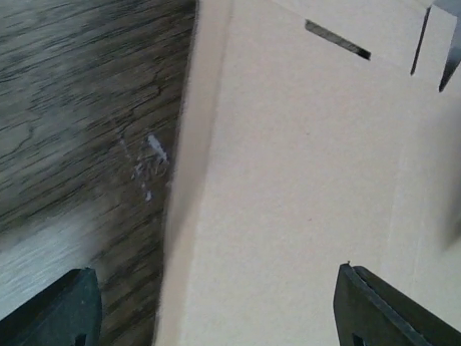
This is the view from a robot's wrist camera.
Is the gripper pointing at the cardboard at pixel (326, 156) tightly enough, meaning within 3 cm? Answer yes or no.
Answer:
no
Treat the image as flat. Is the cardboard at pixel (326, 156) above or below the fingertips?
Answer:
above
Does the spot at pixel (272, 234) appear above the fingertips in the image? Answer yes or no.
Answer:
yes
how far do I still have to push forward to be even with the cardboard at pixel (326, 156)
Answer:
9.5 cm
